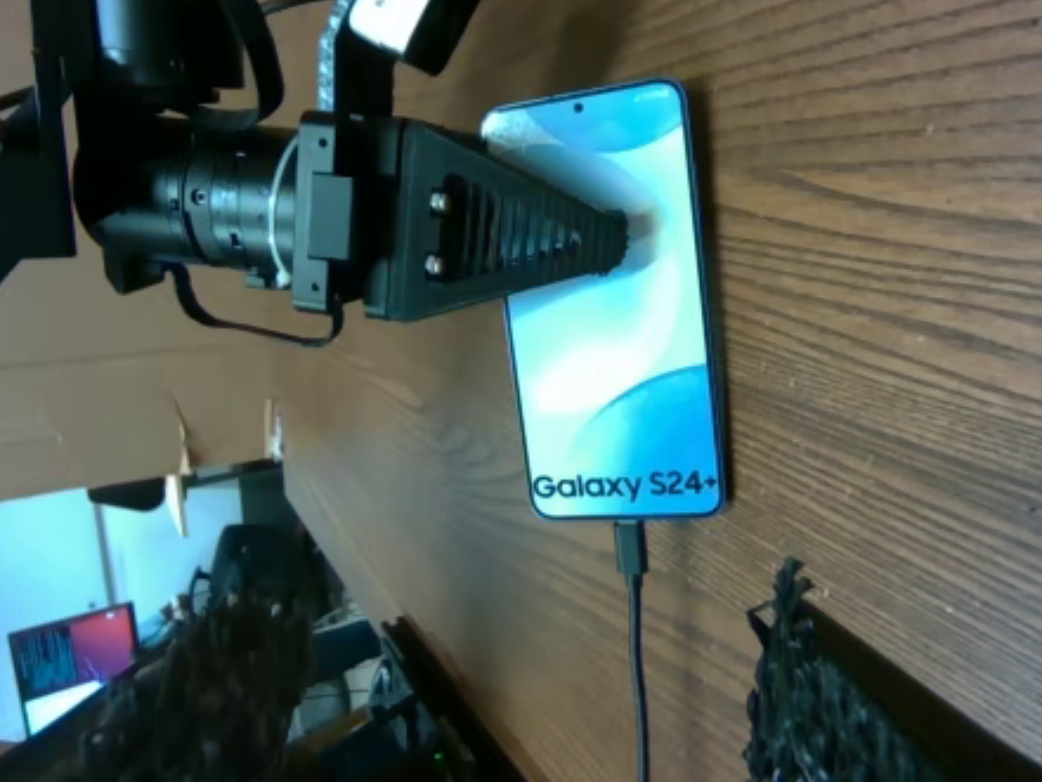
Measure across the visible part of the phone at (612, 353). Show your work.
Actual size ≈ 15.7 cm
Edges: (581, 93), (632, 518)
Size in the image = √((632 - 581)² + (518 - 93)²) = 428 px
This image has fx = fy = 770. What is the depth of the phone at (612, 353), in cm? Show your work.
Distance = focal length × actual size / size in the image = 770 × 15.7 / 428 = 28.2 cm
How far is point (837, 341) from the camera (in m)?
0.23
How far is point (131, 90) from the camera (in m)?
0.27
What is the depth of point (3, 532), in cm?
279.0
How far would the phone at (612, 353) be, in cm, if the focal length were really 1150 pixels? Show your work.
Distance = focal length × actual size / size in the image = 1150 × 15.7 / 428 = 42.2 cm
